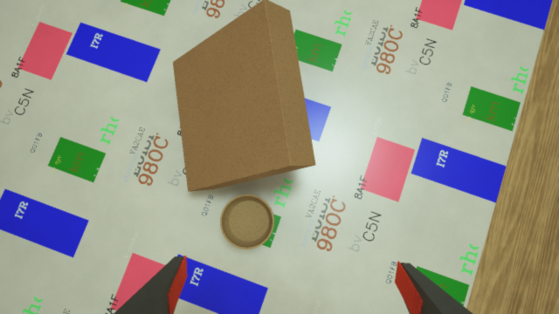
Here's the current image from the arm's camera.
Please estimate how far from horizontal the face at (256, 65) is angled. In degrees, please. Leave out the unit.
41
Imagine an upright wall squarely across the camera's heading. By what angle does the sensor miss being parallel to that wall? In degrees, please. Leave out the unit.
82
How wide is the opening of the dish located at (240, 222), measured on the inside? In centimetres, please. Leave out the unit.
5.3
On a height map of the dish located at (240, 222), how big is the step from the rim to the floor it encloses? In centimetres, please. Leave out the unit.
1.7
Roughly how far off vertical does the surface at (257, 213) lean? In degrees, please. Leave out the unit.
90
